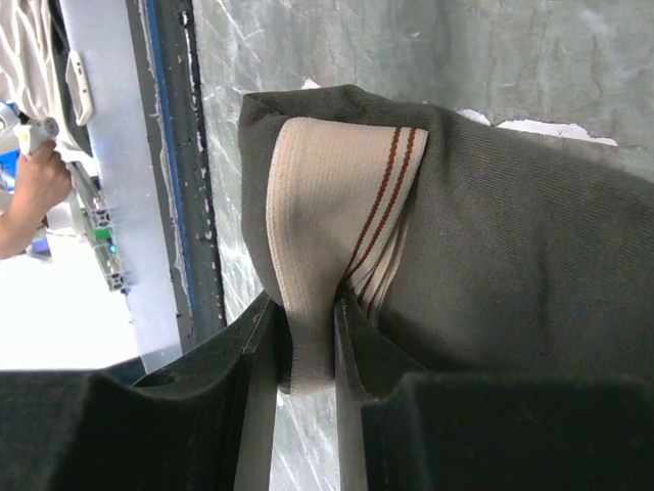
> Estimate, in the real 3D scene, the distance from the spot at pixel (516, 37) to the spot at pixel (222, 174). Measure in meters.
Roughly 0.188 metres.
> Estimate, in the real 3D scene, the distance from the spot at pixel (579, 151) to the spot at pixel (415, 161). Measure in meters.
Roughly 0.038 metres.
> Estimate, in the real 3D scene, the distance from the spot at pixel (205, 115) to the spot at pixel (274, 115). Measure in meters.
Roughly 0.147 metres.
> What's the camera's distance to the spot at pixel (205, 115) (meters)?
Roughly 0.250 metres.
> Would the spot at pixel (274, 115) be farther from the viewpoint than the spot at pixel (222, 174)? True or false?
False.
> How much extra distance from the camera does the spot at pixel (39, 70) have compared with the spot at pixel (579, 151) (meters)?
Roughly 0.842 metres.
